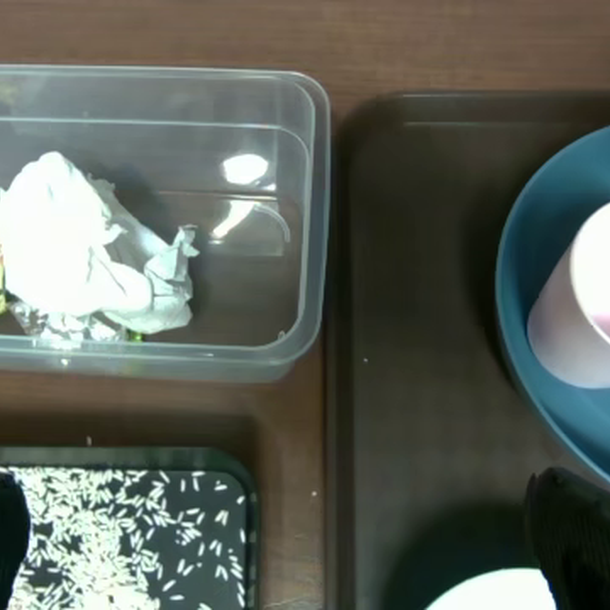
Question: How far to go forward till I'm level with the white tissue? Answer in cm. Answer in JSON.
Answer: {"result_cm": 16.5}

Question: How far is the black tray near (439, 439) in front of your fingers, counting only the direction they point? Answer in cm. Answer in JSON.
Answer: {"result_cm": 15.2}

Question: lateral delta fingertips to the white tissue
Answer in cm. Answer in JSON. Positive means left.
Answer: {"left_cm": 8.4}

